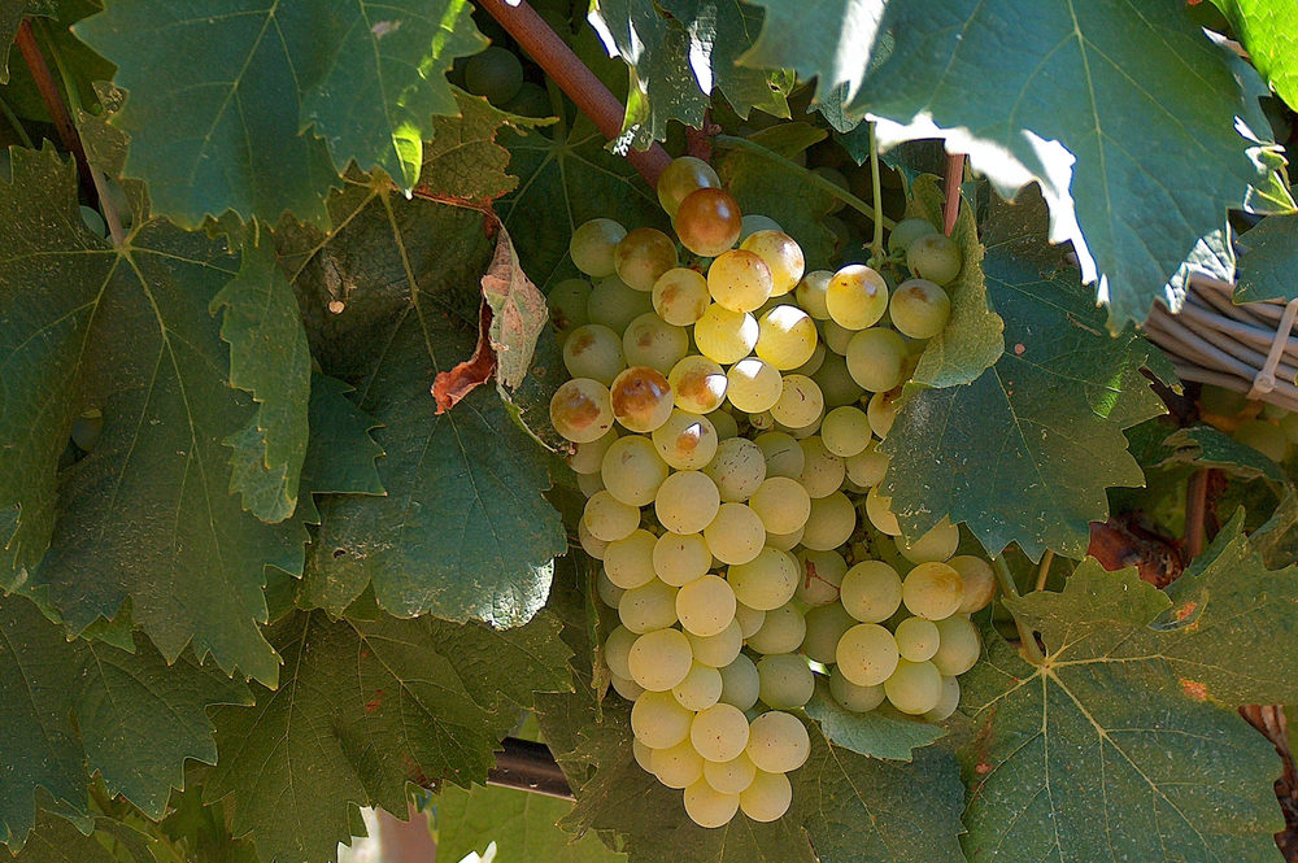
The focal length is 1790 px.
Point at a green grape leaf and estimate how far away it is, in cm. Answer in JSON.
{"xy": [428, 460], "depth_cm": 47.8}
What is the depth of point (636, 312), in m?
0.501
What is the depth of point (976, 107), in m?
0.426
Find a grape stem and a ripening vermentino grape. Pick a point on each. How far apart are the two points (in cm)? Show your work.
Grape stem: at (805, 174), depth ≈ 52.7 cm
Ripening vermentino grape: at (753, 489), depth ≈ 49.3 cm
Gap in the image plane ≈ 9.3 cm
Depth gap = 52.7 − 49.3 = 3.4 cm
Straight-line distance = √(gap in the image plane² + depth gap²) = √(9.3² + 3.4²) = 9.9 cm
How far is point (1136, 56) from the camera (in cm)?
45.1
